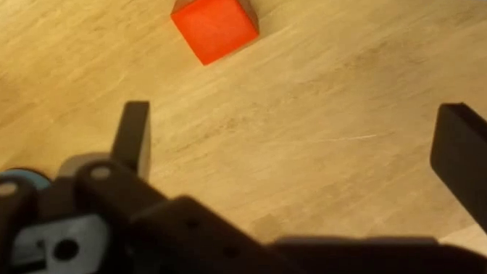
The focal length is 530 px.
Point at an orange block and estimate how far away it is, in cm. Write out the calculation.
Pixel: (215, 18)
Endpoints: (185, 38), (247, 0)
Apparent size = sqrt((247 - 185)^2 + (38 - 0)^2) = 73 px
Real size: about 4.0 cm
Depth = focal length * real size / apparent size = 530 * 4.0 / 73 = 29.0 cm
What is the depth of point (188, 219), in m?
0.092
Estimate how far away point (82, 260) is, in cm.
11.6
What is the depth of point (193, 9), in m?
0.288
